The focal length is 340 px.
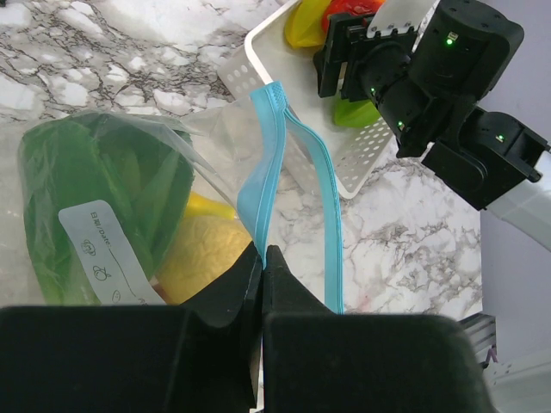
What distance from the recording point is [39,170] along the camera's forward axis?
23.0 cm

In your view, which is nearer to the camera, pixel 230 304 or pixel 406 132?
pixel 230 304

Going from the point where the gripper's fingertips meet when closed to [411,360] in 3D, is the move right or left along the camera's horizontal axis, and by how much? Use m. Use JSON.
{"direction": "right", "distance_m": 0.019}

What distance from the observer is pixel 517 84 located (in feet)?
2.43

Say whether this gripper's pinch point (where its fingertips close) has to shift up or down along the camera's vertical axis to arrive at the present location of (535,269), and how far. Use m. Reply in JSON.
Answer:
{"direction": "down", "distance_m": 0.109}

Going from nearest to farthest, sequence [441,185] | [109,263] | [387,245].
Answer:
[109,263] < [387,245] < [441,185]

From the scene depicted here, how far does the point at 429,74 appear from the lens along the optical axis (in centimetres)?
28.4

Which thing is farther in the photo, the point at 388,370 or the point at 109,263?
the point at 109,263

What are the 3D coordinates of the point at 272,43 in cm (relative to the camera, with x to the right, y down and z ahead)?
(-0.7, -21.3, 42.7)

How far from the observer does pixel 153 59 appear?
1.131ft

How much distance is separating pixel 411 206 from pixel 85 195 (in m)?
0.55

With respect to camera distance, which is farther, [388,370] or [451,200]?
[451,200]

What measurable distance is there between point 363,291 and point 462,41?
380mm

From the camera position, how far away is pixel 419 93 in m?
0.31

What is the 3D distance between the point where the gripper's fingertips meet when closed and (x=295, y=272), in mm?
312

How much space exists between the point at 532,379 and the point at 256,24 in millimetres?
585

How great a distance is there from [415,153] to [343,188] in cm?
8.9

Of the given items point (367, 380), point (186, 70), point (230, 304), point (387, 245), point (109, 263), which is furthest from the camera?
point (387, 245)

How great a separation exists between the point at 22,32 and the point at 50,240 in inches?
7.73

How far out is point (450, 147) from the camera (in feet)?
0.96

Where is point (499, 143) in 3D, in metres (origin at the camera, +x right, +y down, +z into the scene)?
(0.186, -0.057, 0.280)

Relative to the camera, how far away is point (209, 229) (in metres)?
0.23

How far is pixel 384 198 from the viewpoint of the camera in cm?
56.8

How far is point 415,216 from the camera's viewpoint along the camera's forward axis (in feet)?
2.04

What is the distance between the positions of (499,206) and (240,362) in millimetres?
316

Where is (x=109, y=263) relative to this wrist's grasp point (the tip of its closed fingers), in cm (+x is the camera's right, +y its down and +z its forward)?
(-9.4, 1.3, 5.2)

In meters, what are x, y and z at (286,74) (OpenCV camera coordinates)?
(0.011, -0.179, 0.442)
